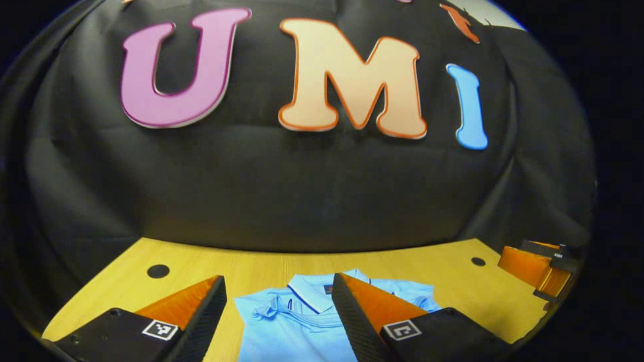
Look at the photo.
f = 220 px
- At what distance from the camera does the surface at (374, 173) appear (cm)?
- 43.2 cm.
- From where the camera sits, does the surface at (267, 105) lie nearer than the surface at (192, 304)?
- No.
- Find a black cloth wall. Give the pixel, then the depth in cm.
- (282, 194), 39.9 cm
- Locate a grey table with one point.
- No grey table in view, so I can't say.
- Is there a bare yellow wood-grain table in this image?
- Yes.
